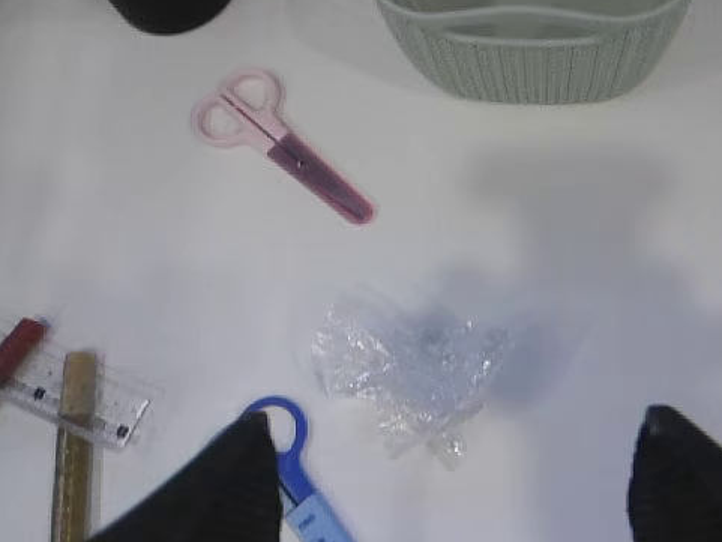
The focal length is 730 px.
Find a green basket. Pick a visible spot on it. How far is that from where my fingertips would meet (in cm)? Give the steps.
Where the fingertips would meet: at (451, 429), depth ≈ 12.1 cm
Green basket: at (500, 21), depth ≈ 30.3 cm
Ahead = object depth − fingertip depth = 30.3 − 12.1 = 18.2 cm
Right of the fingertips ≈ 1.9 cm
Down from the fingertips ≈ -12.9 cm
Distance = √(ahead² + right² + down²) = √(18.2² + 1.9² + (-12.9)²) = 22.4 cm
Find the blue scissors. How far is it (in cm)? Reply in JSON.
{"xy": [309, 514], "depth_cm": 33.8}
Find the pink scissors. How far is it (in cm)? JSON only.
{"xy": [260, 129], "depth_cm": 41.1}
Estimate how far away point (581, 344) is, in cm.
35.4
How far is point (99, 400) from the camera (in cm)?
37.4
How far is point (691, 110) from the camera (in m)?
0.384
